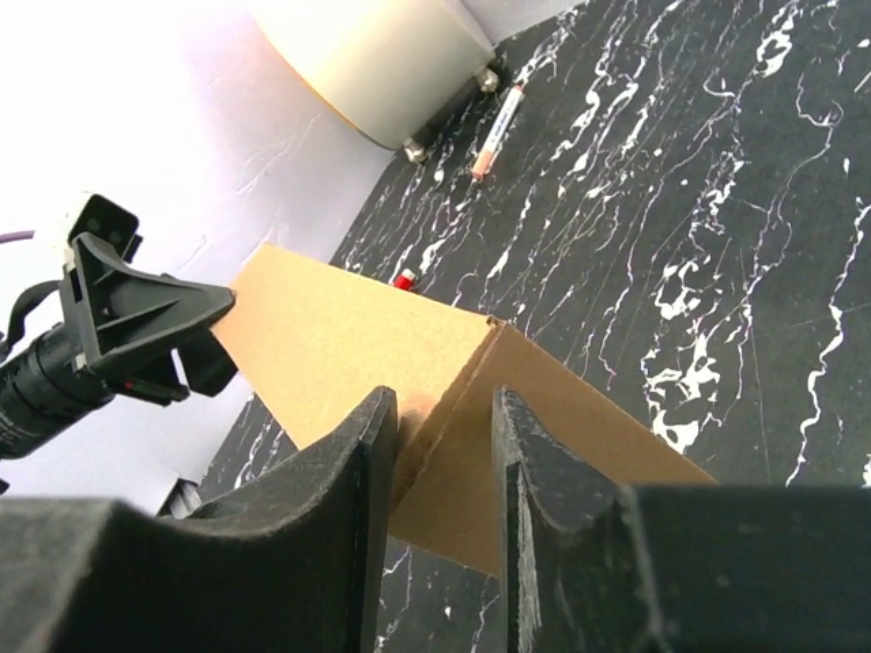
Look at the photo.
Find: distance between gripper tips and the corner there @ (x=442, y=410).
4 millimetres.
